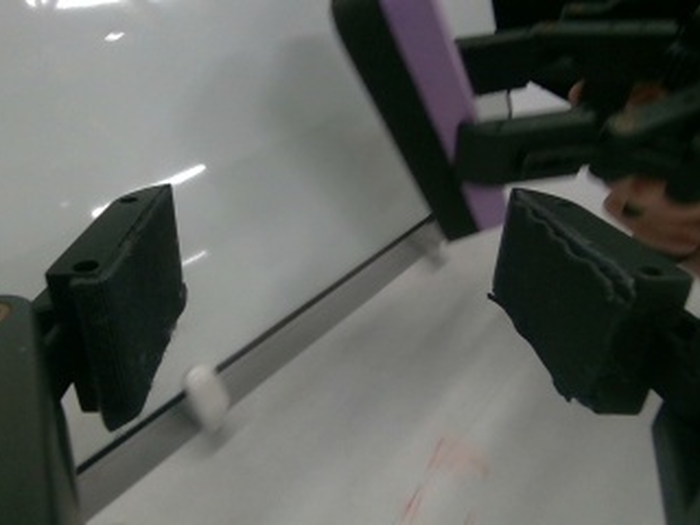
what is distance of the small white knob at pixel (208, 394) to the camera
Roughly is fine. Say it as you would aloud.
seventeen centimetres
what is distance of the eraser at pixel (421, 99) to the camera
Roughly is fine. Say it as you would aloud.
fifteen centimetres
what is distance of the spot at (60, 33) to the camera
Roughly is fine. Say it as you would aloud.
fourteen centimetres
what is distance of the spot at (257, 66) to the camera
Roughly is fine. Say it as you would aloud.
nineteen centimetres
